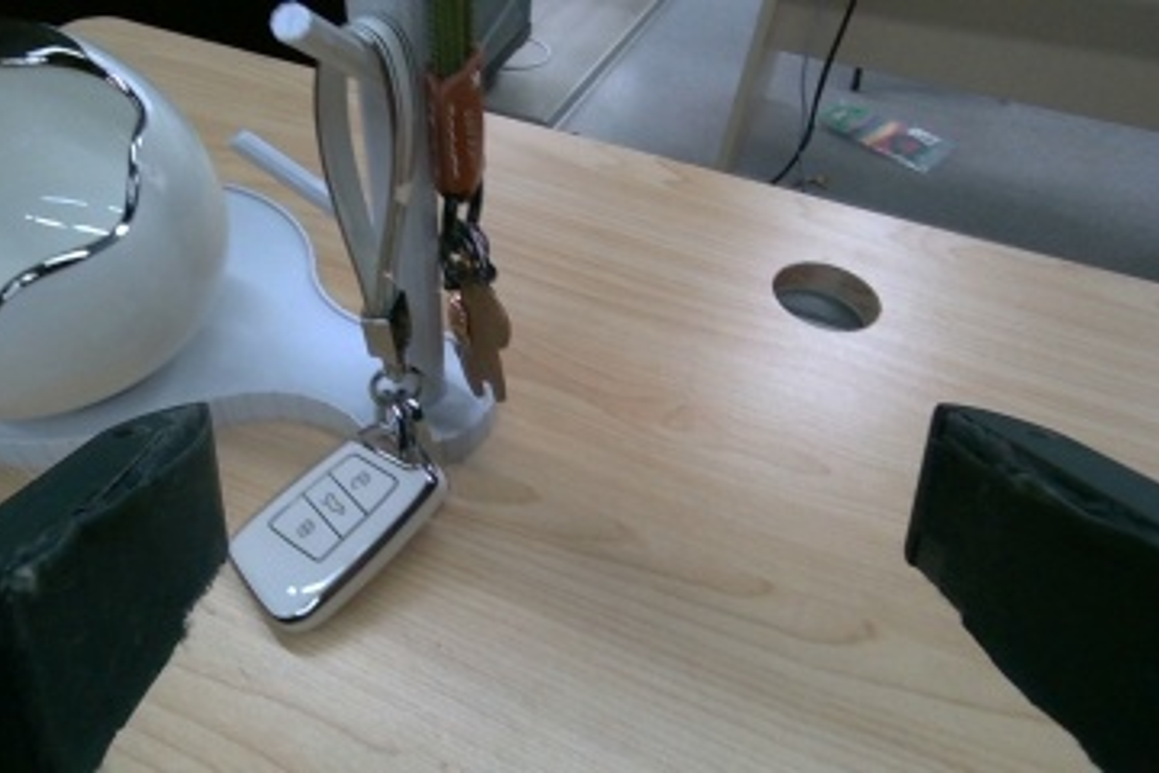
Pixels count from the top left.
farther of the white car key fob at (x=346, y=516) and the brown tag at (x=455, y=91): white car key fob
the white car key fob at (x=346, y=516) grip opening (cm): 3.7
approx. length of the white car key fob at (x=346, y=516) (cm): 5.9
